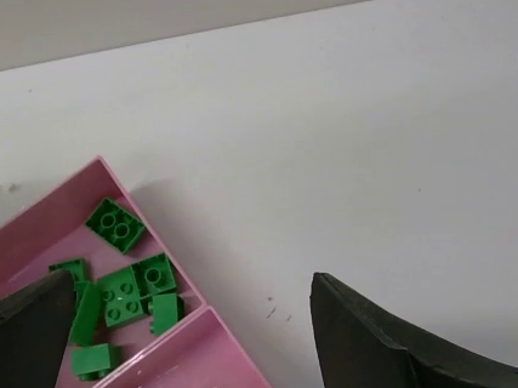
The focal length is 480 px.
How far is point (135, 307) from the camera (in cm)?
37.7
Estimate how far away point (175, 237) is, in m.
0.42
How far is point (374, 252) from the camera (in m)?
0.39
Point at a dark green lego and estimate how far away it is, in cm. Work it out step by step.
Position in the image: (109, 221)
Edges: (94, 209), (136, 241)
Apparent size = √((136 − 94)² + (241 − 209)²) = 53 px
True size ≈ 4.6 cm
Depth = focal length × true size ÷ apparent size = 480 × 4.6 ÷ 53 = 41.7 cm
